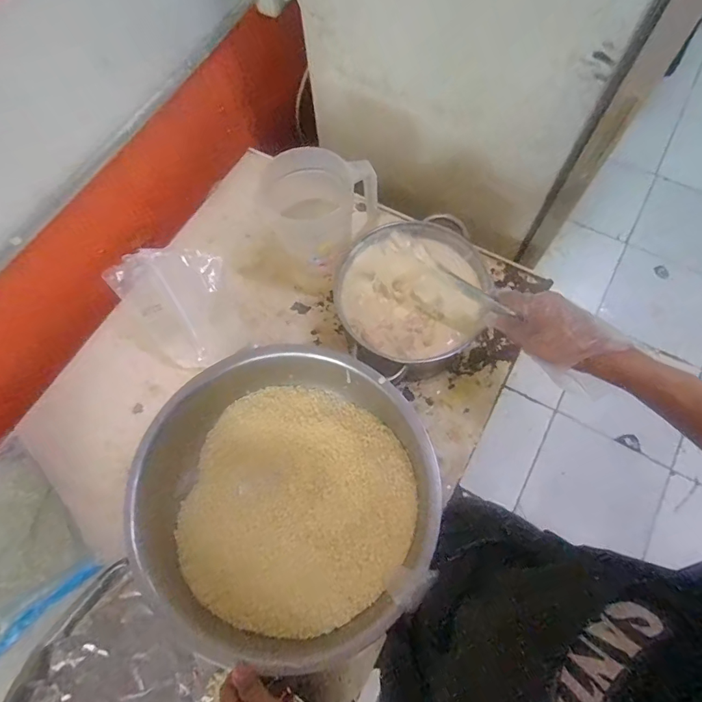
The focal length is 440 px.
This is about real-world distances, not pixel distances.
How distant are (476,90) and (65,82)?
0.644 meters

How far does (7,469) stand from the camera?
653 mm

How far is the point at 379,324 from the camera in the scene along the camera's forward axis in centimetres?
66.2

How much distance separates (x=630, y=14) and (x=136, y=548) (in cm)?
83.5

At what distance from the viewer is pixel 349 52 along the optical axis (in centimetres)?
72.4

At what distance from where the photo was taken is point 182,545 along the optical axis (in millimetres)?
601

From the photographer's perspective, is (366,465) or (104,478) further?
(104,478)

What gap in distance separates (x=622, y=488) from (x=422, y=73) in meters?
1.357

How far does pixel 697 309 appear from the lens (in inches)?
66.87

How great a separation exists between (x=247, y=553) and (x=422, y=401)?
34.7 cm

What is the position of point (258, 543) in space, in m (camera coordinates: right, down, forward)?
(-0.130, 0.271, 0.616)

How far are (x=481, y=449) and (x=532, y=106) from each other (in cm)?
114.4

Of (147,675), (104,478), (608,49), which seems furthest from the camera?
(104,478)

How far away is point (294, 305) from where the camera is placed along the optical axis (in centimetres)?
79.3

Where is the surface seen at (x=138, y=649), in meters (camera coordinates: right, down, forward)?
(-0.294, 0.412, 0.603)

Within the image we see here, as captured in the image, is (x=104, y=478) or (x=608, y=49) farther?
(x=104, y=478)

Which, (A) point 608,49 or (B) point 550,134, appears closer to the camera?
(A) point 608,49

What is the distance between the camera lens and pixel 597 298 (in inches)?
72.05

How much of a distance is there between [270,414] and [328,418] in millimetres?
90

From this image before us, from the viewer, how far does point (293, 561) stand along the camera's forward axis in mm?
593

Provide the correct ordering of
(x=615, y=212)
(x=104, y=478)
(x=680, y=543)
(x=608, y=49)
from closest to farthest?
(x=608, y=49) → (x=104, y=478) → (x=680, y=543) → (x=615, y=212)

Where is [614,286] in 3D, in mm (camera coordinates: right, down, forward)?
(1085, -266, 1801)

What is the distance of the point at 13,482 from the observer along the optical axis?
64.9 cm
